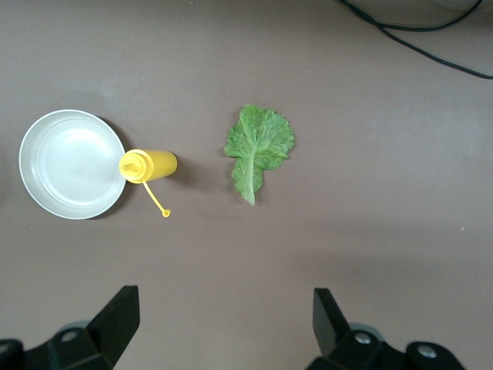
Q1. what is distance of the green lettuce leaf to the camera
In mm, please.
A1. 528

Q2. Which direction, left or right, aligns the end effector with the green lettuce leaf?
A2. right

